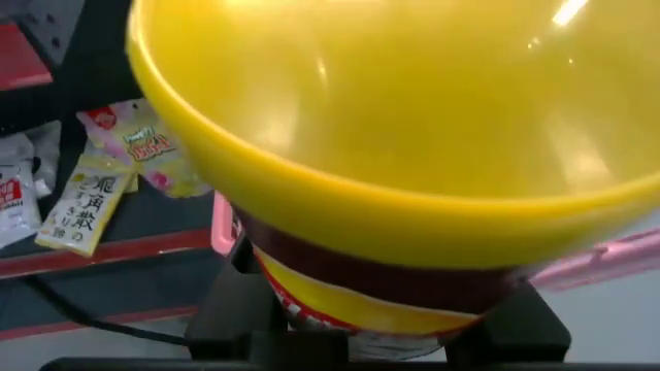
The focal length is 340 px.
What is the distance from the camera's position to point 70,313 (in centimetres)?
98.8

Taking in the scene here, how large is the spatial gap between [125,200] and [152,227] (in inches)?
3.56

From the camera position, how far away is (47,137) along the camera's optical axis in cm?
71.6

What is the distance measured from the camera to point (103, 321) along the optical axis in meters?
0.998

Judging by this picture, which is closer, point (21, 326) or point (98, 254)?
point (98, 254)

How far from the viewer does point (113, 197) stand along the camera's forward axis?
2.087 ft

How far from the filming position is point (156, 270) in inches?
39.56

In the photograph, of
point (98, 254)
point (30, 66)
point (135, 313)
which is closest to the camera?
point (30, 66)

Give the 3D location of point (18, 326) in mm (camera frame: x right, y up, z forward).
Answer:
(-903, -409, 999)

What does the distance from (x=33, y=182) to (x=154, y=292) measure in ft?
1.490

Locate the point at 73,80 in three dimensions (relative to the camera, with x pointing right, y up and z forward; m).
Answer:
(-0.490, 0.203, 0.654)

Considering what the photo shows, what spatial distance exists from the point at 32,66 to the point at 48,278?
1.058 metres

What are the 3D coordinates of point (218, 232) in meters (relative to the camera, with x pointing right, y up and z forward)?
(-0.118, -0.050, 0.367)

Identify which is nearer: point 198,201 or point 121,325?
point 198,201

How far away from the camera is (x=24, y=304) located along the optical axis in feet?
3.326

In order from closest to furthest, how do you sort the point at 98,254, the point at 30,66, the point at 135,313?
the point at 30,66 → the point at 98,254 → the point at 135,313

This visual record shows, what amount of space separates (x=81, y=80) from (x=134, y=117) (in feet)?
0.804

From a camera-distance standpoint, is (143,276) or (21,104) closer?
(21,104)

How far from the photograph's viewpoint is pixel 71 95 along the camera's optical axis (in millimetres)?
683

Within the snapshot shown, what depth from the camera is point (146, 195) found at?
658 millimetres

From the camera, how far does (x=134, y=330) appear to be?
1.018 m

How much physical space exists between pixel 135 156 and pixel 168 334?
68.5 centimetres

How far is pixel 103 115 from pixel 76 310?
2.527 feet
